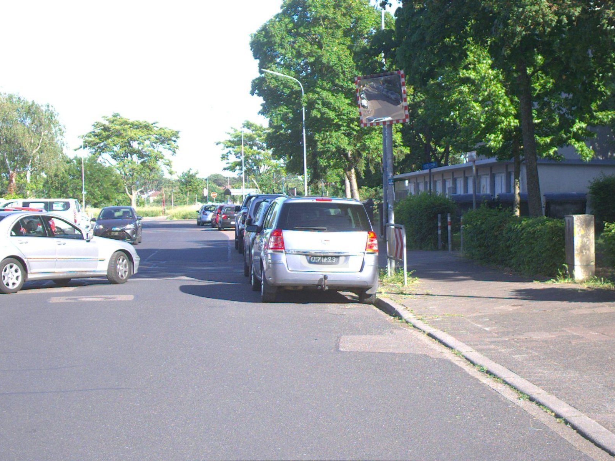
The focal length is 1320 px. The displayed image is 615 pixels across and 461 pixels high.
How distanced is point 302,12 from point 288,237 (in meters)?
58.4

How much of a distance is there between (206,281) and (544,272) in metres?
5.56

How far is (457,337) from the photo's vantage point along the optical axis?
13.6 m

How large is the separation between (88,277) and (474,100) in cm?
1541

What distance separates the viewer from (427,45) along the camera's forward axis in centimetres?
2774

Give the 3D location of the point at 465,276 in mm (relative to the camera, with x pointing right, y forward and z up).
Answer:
(2575, 21467, -741)

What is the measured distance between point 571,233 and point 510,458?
47.9 feet

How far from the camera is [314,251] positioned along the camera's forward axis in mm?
19138

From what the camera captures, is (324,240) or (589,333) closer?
(589,333)

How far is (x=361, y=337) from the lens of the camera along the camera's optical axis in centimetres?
1342

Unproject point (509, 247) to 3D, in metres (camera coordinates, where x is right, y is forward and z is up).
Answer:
(3.94, 25.77, -0.34)

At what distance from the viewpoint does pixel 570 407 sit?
916 cm

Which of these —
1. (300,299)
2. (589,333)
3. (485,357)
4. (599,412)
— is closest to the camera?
(599,412)

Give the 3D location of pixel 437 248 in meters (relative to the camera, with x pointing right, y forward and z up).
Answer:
(2.98, 30.25, -0.42)

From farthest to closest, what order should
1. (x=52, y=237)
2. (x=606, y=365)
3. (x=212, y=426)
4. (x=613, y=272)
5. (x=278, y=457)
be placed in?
1. (x=52, y=237)
2. (x=613, y=272)
3. (x=606, y=365)
4. (x=212, y=426)
5. (x=278, y=457)

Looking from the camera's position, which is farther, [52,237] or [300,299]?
[52,237]

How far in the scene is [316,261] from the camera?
753 inches

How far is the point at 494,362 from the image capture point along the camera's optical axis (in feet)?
38.6

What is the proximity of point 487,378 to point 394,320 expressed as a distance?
4.99 meters

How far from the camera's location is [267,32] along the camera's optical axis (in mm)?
77534

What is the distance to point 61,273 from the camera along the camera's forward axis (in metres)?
25.1

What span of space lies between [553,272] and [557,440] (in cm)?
1336

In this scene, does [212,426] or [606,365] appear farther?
[606,365]
